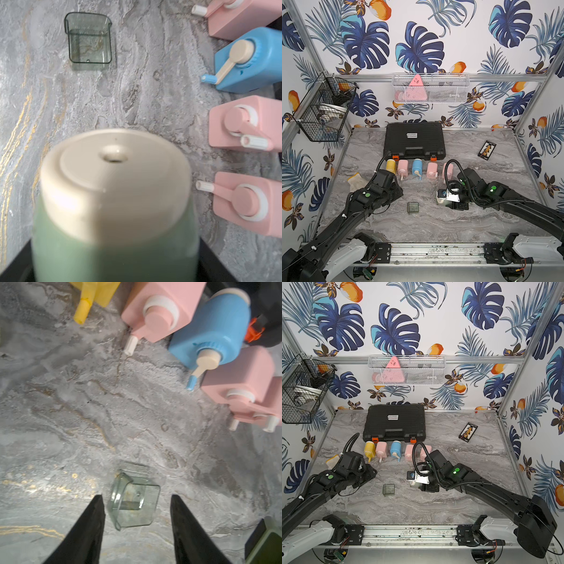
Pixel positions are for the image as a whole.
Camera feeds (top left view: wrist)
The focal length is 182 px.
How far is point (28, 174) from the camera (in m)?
0.200
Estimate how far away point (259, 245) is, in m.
0.263
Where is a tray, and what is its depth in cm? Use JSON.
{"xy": [89, 41], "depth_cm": 23.8}
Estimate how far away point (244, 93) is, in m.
0.293
